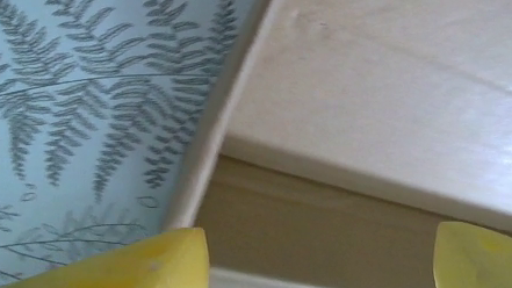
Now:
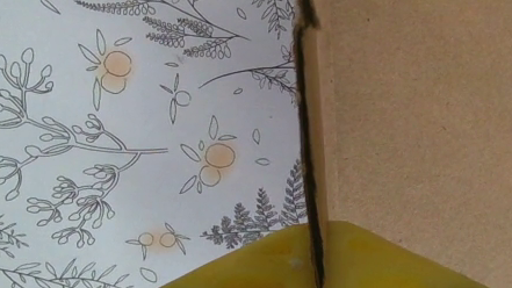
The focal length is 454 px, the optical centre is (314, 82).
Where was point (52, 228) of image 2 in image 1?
out of view
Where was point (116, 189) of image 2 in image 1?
out of view
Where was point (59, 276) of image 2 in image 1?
out of view
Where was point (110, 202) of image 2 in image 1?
out of view
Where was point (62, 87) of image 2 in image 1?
out of view
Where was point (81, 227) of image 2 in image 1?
out of view
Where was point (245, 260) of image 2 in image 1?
on the gripper
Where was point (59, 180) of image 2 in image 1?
out of view
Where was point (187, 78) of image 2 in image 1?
out of view
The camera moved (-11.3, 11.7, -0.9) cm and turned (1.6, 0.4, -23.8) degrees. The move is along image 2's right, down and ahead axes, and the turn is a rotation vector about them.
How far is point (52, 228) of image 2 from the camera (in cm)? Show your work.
Same point in image 1: out of view, so can't triangulate
Estimated depth ≈ 18.4 cm
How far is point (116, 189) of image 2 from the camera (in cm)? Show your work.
Same point in image 1: out of view, so can't triangulate
Estimated depth ≈ 19.0 cm
